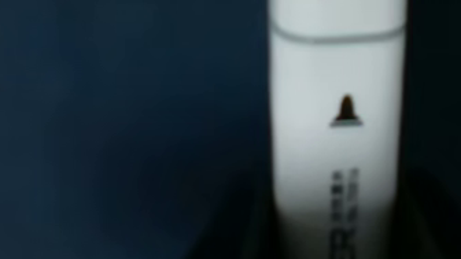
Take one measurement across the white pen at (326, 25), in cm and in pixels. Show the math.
True size ≈ 1.5 cm
Endpoints: (270, 25), (405, 26)
Size in pixels = √((405 - 270)² + (26 - 25)²) = 135 px
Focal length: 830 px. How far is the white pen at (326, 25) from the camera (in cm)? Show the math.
Distance = focal length × true size / size in pixels = 830 × 1.5 / 135 = 9.2 cm
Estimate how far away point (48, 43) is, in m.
0.161
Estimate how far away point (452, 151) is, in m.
0.170
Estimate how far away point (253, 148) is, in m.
0.169
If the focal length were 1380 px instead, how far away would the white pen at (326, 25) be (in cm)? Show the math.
Distance = focal length × true size / size in pixels = 1380 × 1.5 / 135 = 15.3 cm
